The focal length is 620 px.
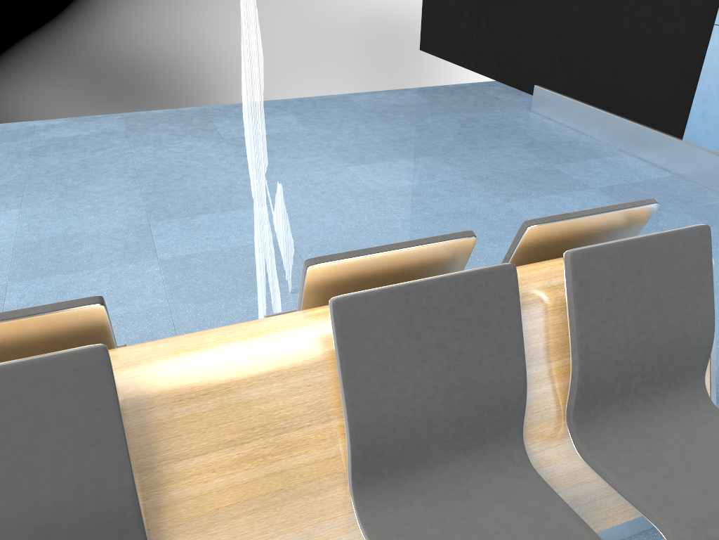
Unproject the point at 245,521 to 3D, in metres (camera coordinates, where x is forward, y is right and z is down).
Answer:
(1.46, -0.27, 0.59)

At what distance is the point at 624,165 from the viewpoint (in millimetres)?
4774

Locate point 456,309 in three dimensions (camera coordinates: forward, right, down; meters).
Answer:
(1.51, 0.23, 0.09)

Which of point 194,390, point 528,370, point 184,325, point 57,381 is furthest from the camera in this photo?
point 184,325

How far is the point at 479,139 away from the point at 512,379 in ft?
13.1

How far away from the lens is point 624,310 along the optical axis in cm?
169

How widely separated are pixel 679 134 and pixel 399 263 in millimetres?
4255

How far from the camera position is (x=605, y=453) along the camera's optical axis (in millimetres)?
1691

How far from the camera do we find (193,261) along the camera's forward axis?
3.38 meters

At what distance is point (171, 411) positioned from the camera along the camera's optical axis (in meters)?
1.36

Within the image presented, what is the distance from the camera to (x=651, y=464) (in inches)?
64.9

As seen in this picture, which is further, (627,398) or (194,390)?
(627,398)

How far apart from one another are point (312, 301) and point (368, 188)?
274 cm

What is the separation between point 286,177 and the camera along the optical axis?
4475 mm

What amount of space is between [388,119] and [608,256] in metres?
4.35

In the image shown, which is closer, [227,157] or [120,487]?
[120,487]

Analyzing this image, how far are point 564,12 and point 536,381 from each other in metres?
5.28

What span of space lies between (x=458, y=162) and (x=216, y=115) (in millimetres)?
2414

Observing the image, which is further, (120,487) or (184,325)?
(184,325)

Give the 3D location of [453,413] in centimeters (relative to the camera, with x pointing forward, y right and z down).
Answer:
(154, 23, 35)

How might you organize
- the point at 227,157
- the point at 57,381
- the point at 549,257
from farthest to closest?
the point at 227,157 > the point at 549,257 > the point at 57,381

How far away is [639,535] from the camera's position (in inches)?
75.4

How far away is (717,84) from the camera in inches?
166
